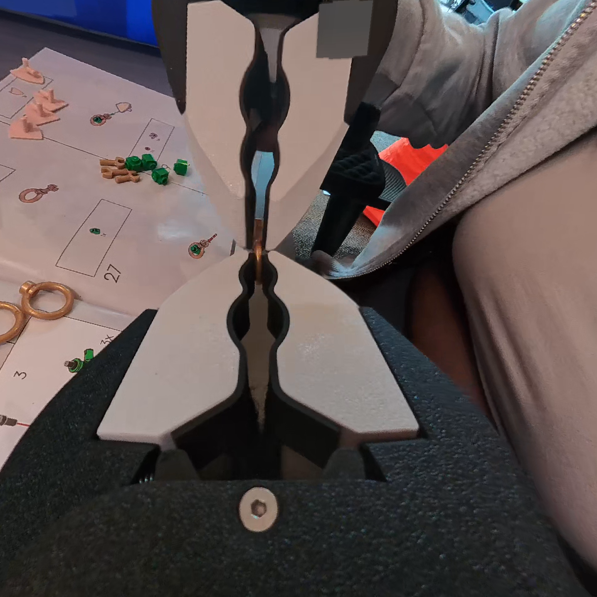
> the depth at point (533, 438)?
Approximately 20 centimetres.
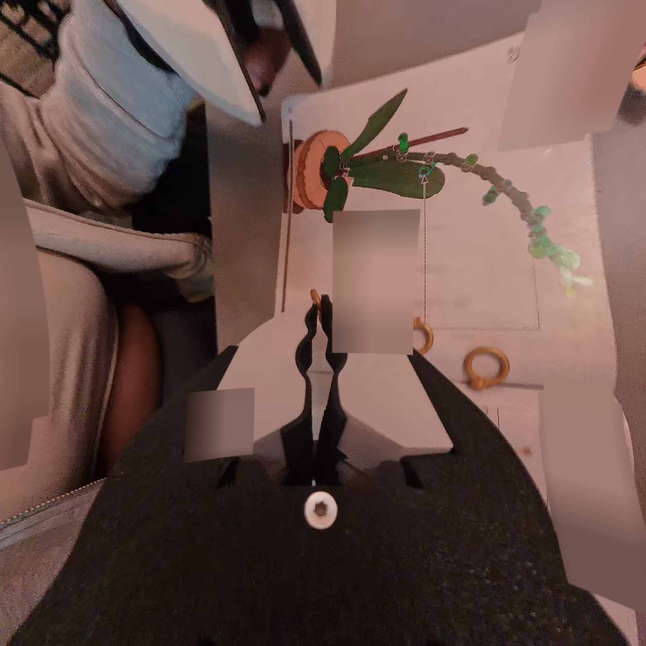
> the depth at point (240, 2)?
Approximately 12 centimetres.
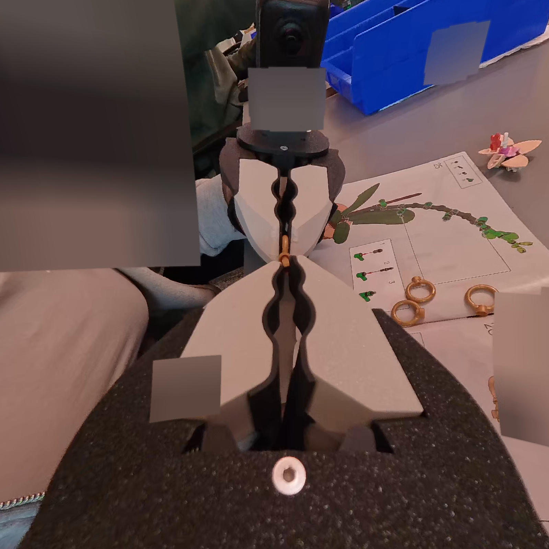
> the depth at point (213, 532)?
Approximately 4 centimetres.
